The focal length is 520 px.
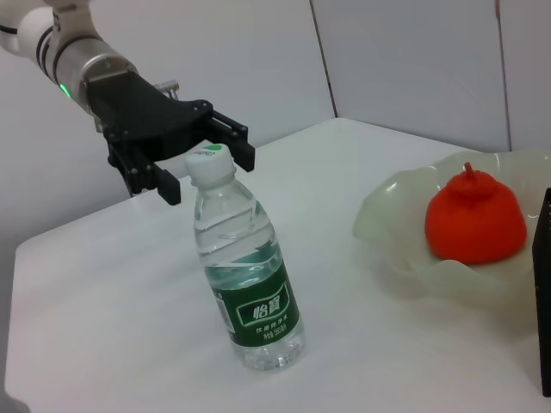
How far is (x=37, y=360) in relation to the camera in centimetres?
52.3

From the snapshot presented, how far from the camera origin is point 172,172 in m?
0.949

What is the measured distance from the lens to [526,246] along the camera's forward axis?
46.7cm

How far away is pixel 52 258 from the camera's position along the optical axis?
74.6 centimetres

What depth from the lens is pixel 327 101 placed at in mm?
989

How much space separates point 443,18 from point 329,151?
0.876 ft

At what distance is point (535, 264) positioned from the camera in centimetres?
29.3

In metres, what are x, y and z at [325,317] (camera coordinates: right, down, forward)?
(0.039, 0.097, 0.461)

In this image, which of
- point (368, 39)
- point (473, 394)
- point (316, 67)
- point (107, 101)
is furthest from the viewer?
point (316, 67)

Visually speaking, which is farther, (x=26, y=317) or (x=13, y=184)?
(x=13, y=184)

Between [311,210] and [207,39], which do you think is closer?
[311,210]

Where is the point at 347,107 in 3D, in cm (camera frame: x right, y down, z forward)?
(12.1, -18.3, 95.7)

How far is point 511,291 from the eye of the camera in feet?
1.256

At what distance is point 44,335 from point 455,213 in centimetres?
43.9

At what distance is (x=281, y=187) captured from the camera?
29.89 inches

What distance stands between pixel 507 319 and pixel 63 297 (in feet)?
1.610

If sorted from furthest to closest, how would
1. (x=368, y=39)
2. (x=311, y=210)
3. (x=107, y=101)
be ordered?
(x=368, y=39) > (x=311, y=210) > (x=107, y=101)

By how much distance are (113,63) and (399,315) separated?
1.048ft

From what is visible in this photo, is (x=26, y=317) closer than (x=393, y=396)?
No

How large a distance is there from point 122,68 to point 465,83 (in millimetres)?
434

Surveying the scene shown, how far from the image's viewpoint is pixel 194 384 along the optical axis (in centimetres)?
43.0

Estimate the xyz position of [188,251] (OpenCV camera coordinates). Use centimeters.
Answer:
(-11.5, 5.5, 65.0)

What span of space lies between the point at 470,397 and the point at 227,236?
192 mm
